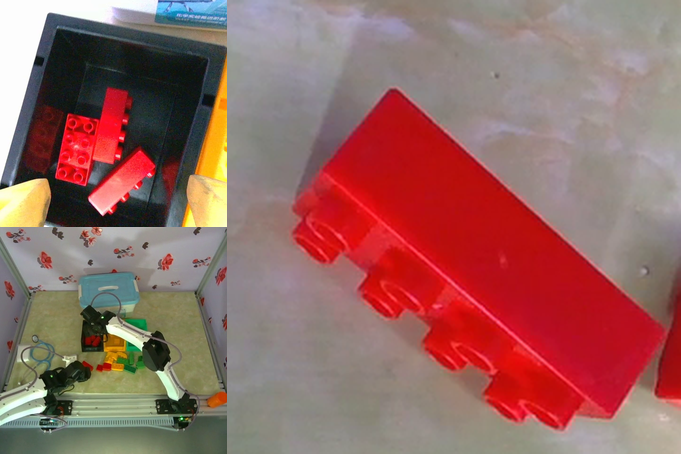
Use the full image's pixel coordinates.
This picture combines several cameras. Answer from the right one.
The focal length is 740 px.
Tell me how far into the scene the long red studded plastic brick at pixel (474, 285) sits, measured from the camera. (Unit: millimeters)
The long red studded plastic brick at pixel (474, 285) sits about 119 mm away.
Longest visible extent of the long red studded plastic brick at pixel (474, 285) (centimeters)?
It's 6.3 cm long.
